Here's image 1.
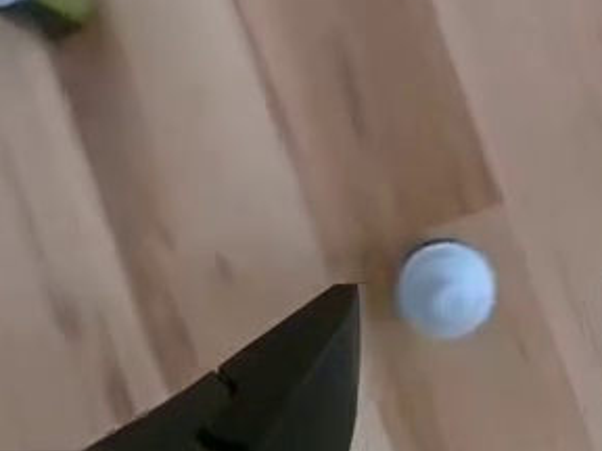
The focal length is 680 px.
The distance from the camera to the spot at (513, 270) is 15.1 cm.
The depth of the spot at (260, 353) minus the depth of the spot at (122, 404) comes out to -8.3 cm.
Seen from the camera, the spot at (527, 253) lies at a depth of 15.0 cm.
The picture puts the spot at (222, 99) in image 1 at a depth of 16.1 cm.
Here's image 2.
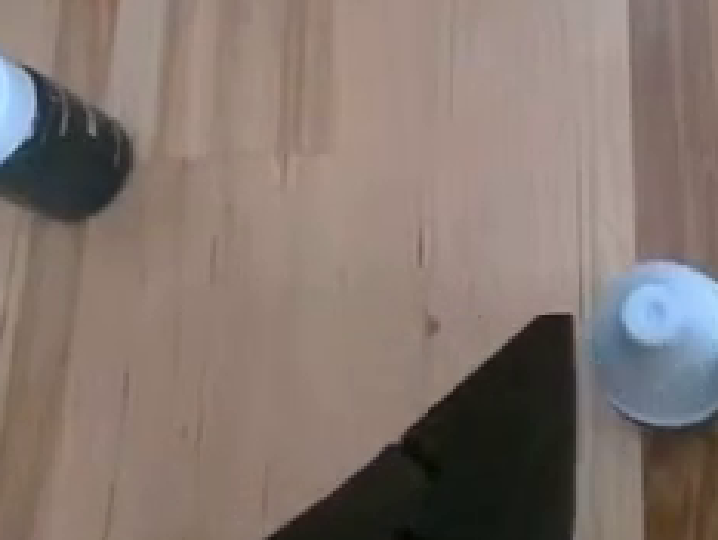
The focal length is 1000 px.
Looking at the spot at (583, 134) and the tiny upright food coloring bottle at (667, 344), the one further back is the spot at (583, 134).
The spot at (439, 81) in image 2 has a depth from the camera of 16.3 cm.
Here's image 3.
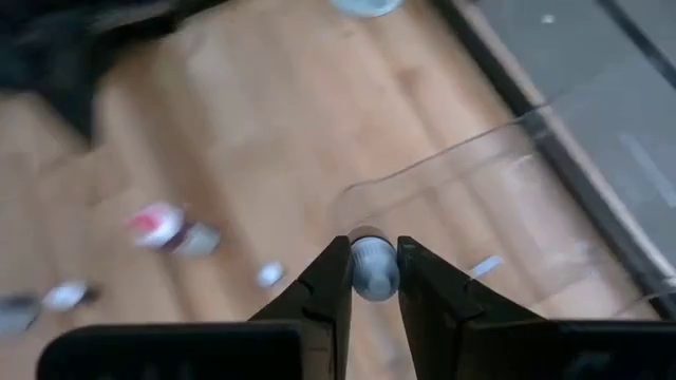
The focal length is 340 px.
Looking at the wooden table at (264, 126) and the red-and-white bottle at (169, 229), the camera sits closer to the red-and-white bottle.
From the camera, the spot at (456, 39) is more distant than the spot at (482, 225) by 6.1 cm.
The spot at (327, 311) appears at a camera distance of 6.1 cm.
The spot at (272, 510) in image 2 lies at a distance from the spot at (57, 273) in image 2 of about 5.6 cm.
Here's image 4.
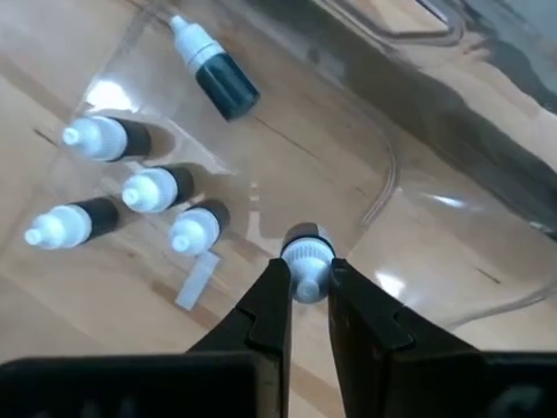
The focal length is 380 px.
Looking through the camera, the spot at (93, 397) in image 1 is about 16.6 cm away.
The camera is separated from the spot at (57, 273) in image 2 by 17.9 cm.
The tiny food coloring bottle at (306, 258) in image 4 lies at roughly 10.5 cm from the camera.
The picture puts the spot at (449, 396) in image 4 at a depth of 4.2 cm.
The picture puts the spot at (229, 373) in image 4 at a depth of 3.5 cm.
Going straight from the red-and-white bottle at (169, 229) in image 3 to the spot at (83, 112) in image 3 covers 9.5 cm.
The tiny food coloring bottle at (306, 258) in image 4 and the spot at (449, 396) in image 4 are 6.4 cm apart.
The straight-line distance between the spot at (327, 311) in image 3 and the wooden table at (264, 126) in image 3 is 34.0 cm.
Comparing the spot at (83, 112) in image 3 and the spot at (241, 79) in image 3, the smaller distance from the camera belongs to the spot at (83, 112) in image 3.
